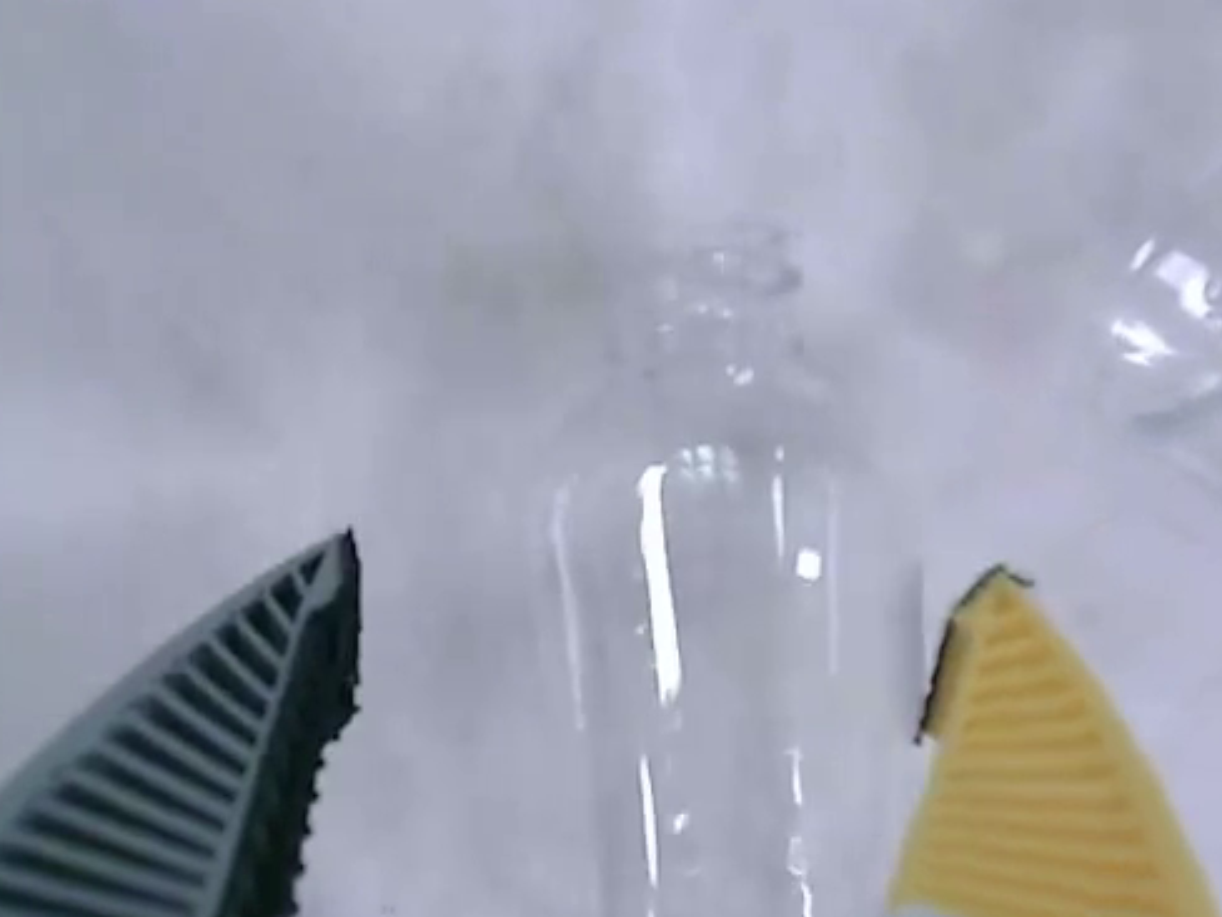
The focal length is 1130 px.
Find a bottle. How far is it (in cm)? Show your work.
Position in the image: (729, 544)
Opposite edges: (564, 637), (918, 588)
Apparent size = √((918 - 564)² + (637 - 588)²) = 357 px
True size ≈ 4.6 cm
Depth = focal length · true size / apparent size = 1130 · 4.6 / 357 = 14.6 cm
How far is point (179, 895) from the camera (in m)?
0.080
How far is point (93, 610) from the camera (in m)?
0.150
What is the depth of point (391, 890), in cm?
16.1
